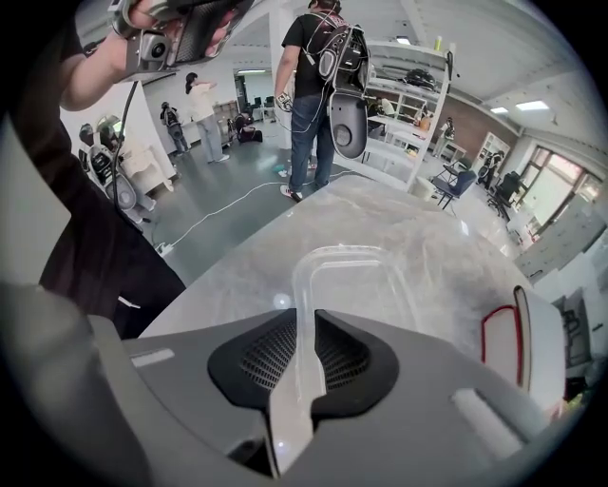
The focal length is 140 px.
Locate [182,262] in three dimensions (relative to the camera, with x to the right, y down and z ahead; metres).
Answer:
(-1.042, 0.187, 0.993)

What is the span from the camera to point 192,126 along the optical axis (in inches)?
118.75

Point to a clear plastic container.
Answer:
(356, 276)

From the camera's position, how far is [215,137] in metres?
1.906

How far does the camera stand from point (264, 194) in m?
1.514

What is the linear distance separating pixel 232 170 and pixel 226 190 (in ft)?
1.909

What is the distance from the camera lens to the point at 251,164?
2033 mm

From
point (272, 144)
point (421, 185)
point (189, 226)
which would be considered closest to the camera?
point (189, 226)

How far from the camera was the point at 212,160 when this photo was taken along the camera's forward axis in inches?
86.71

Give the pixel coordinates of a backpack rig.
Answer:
[350,73]

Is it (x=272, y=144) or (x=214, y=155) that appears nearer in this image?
(x=214, y=155)

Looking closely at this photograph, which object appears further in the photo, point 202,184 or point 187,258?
point 202,184

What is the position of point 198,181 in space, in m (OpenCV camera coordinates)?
(-1.636, -0.896, 1.794)

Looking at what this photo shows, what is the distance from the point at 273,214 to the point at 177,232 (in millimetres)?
1036

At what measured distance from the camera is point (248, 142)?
2856 mm

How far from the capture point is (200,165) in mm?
2197

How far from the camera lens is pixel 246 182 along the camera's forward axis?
169.1 cm

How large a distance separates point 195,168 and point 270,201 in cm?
203.1

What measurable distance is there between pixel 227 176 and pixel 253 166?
16.12 inches
